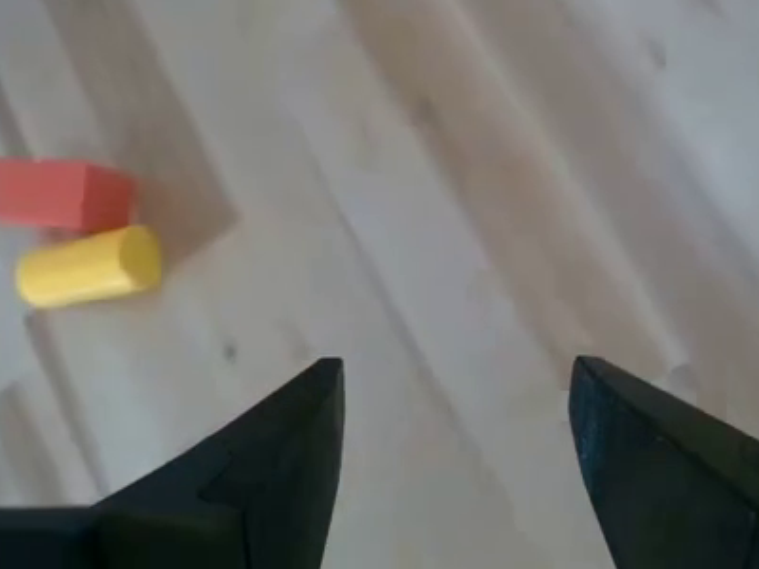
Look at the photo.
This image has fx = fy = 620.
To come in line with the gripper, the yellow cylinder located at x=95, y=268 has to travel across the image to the right.
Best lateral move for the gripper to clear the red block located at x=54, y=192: right.
